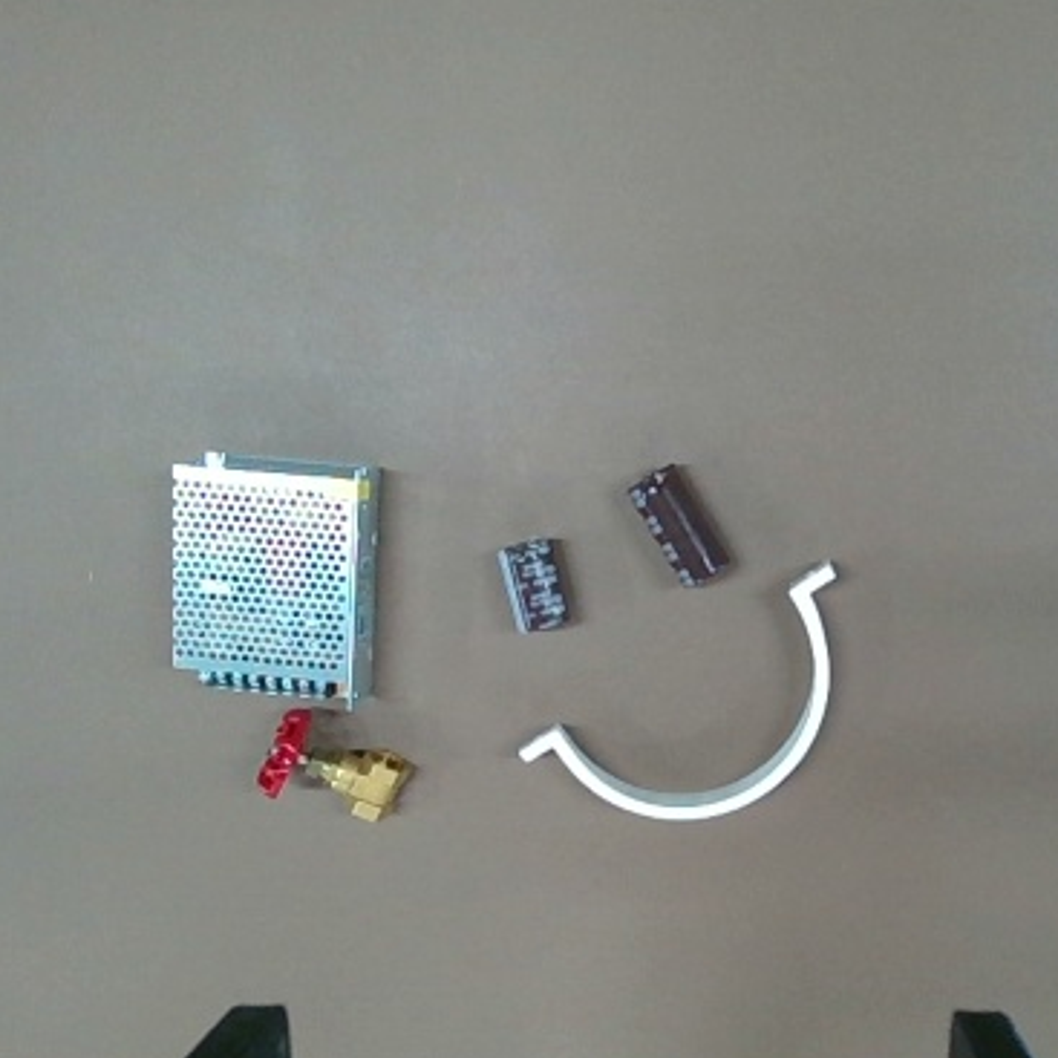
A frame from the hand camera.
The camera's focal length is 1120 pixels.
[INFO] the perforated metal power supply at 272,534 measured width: 107 mm.
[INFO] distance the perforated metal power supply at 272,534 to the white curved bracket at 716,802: 277 mm.
